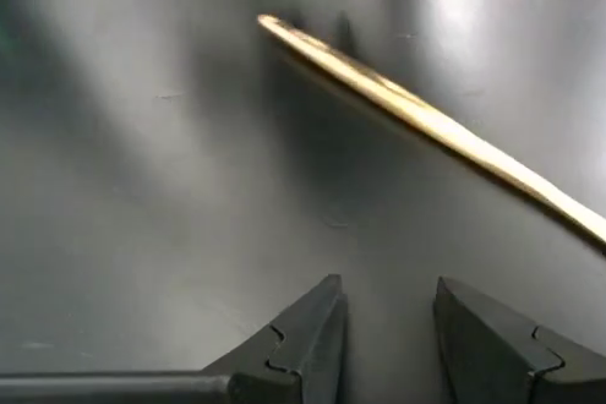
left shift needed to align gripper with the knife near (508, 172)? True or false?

false

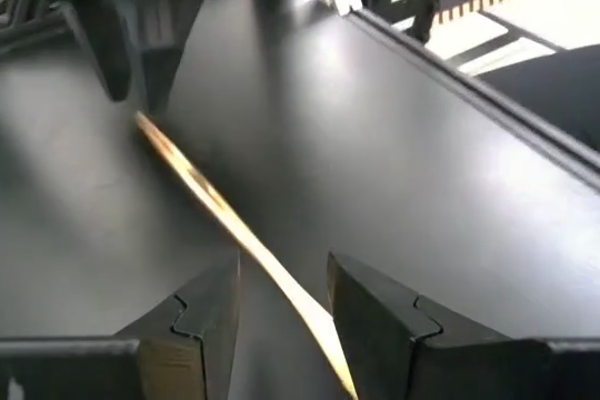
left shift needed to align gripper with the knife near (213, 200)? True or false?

true

